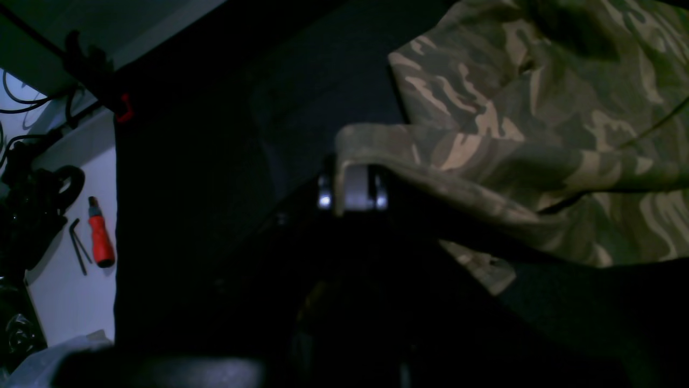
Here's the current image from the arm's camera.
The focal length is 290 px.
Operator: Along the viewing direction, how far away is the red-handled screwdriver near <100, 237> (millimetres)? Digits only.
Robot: 368
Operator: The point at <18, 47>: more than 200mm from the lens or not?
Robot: yep
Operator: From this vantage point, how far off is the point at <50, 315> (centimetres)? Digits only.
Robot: 37.1
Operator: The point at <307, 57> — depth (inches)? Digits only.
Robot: 14.4
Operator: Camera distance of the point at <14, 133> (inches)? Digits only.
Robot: 21.8
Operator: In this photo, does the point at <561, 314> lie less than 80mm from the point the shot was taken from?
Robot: nope
